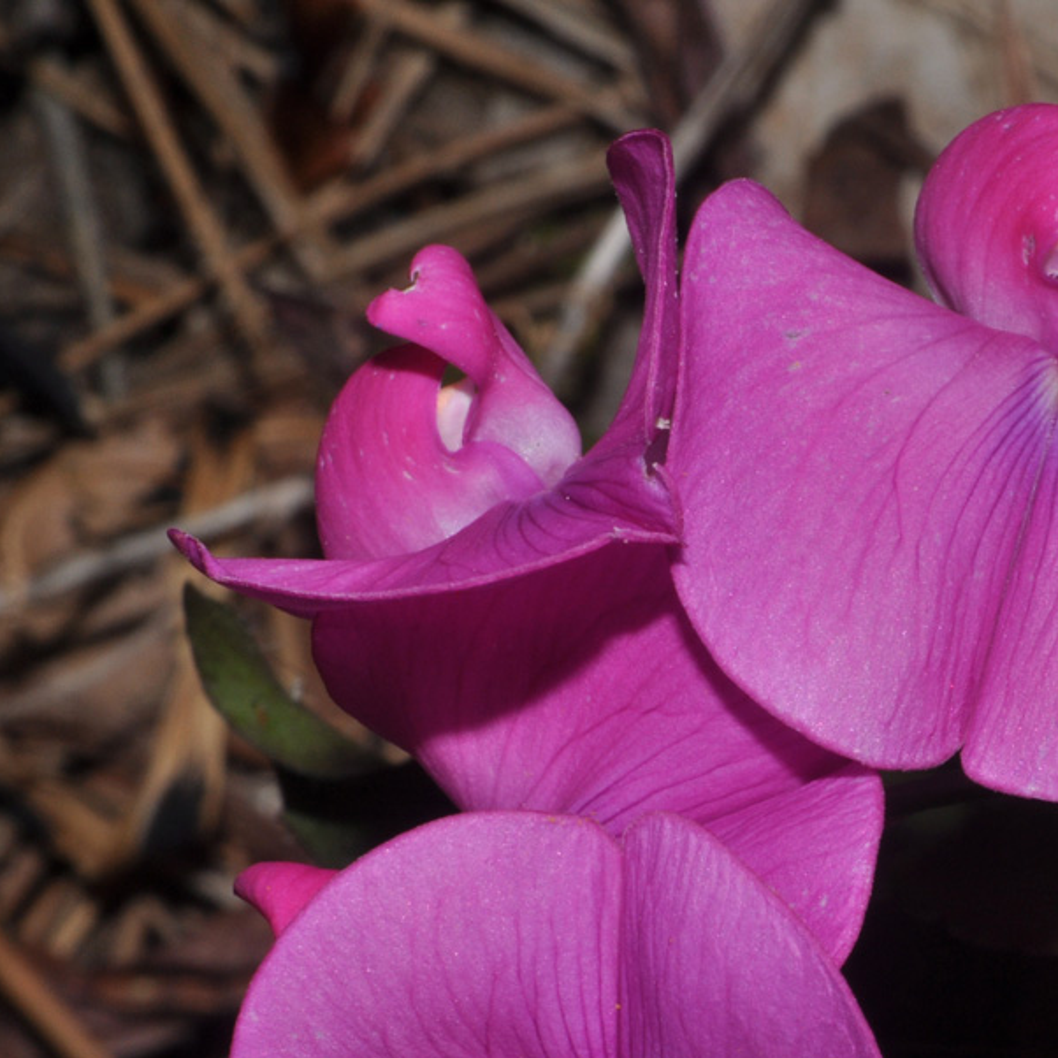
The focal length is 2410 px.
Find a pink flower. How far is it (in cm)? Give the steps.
Position in the image: (545, 589)
Edge pixels: (376, 301), (833, 955)
Size in pixels = sqrt((833 - 376)^2 + (955 - 301)^2) = 798 px
Real size ≈ 3.0 cm
Depth = focal length * real size / size in pixels = 2410 * 3.0 / 798 = 9.1 cm
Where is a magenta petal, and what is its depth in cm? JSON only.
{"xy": [1020, 528], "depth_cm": 8.7}
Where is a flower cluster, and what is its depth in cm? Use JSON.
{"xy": [760, 728], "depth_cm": 8.8}
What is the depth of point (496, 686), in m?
0.090
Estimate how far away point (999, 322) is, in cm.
9.0
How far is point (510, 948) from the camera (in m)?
0.083
